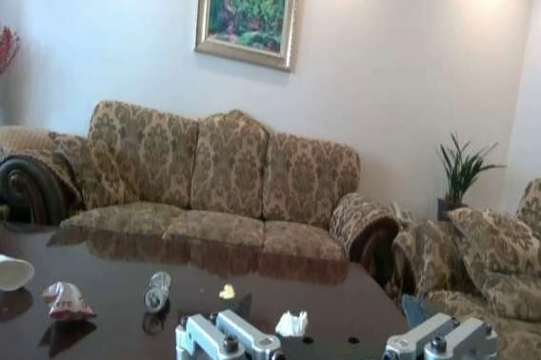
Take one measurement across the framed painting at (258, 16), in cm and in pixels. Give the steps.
Real span ≈ 78.9 cm
Edges: (198, 11), (295, 19)
Span in pixels = sqrt((295 - 198)^2 + (19 - 11)^2) = 97 px
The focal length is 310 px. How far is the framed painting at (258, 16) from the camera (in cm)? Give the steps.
Depth = focal length * real span / span in pixels = 310 * 78.9 / 97 = 252.2 cm
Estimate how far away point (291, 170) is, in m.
2.41
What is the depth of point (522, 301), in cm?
132.6
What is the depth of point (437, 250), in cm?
162.4
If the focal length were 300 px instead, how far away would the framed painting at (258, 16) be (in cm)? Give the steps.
Depth = focal length * real span / span in pixels = 300 * 78.9 / 97 = 244.0 cm
